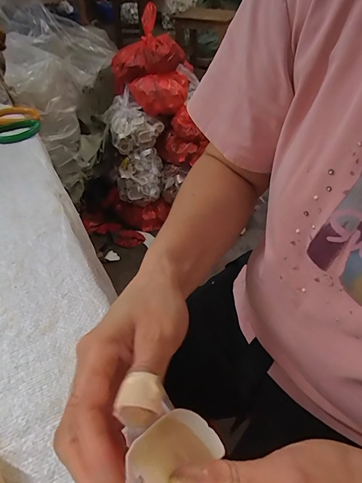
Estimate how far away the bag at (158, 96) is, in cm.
122.6
